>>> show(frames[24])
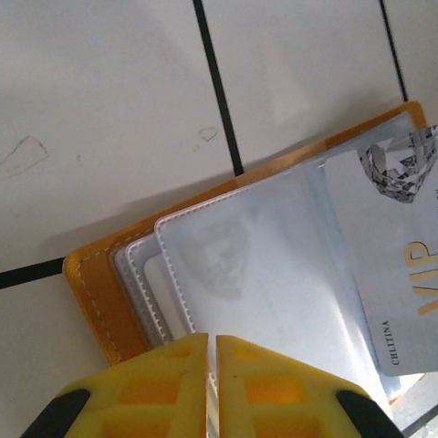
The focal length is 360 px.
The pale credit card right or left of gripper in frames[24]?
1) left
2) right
2
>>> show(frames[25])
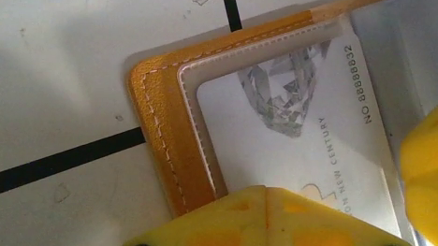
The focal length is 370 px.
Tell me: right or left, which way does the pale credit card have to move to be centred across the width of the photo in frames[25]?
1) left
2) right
1
